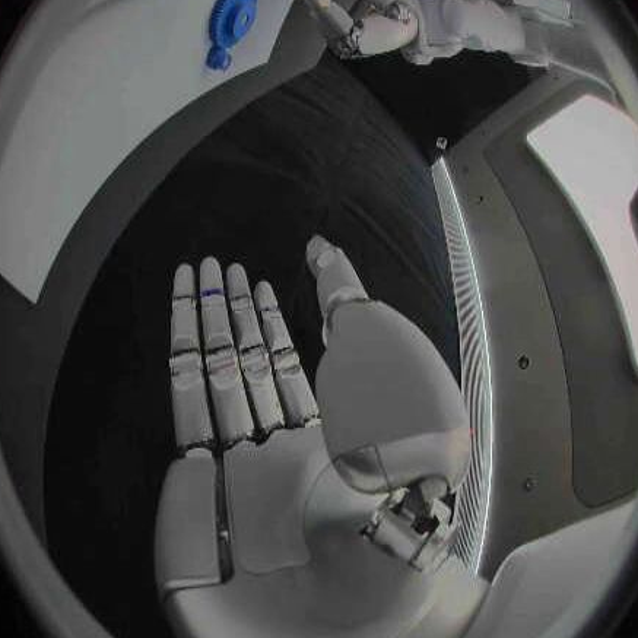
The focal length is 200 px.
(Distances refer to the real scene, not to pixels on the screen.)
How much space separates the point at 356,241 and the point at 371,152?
2.941 ft

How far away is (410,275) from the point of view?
1.161m

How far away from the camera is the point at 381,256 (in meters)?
1.035

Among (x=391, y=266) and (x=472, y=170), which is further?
(x=472, y=170)

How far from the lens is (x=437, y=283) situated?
4.493 feet

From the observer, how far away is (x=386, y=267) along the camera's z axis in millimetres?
1027

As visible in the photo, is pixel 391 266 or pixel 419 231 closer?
pixel 391 266

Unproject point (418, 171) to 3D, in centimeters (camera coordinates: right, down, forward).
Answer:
(120.2, -142.7, 193.4)

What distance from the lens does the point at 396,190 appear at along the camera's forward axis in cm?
139.1

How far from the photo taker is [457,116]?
166.8 cm

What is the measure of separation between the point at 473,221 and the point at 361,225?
1495mm

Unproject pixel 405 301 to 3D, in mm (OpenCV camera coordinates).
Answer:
(488, -78, 1047)

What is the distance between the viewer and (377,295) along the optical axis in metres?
0.924

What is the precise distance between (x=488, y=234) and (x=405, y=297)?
4.034ft

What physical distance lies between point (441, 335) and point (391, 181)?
104.5cm

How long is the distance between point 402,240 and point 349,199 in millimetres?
456

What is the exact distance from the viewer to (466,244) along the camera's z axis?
61.68 inches

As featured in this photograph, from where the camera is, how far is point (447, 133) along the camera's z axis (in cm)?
192.0

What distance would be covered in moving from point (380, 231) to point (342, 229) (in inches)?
12.41

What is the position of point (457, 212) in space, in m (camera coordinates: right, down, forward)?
(1.568, -0.957, 1.758)
